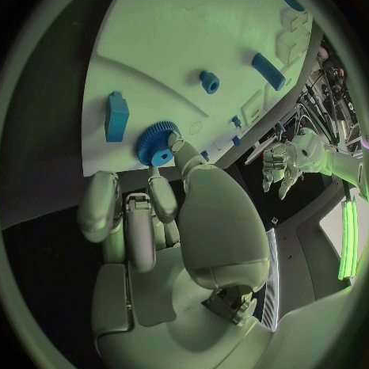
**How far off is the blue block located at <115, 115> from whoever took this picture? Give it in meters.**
0.050 meters.

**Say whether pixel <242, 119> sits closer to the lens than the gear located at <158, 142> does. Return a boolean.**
False

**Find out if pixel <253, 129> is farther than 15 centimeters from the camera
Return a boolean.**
True

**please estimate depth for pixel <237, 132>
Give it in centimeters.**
26.4 centimeters.

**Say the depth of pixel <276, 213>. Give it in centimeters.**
218.3 centimeters.

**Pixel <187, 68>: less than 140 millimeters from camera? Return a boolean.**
True

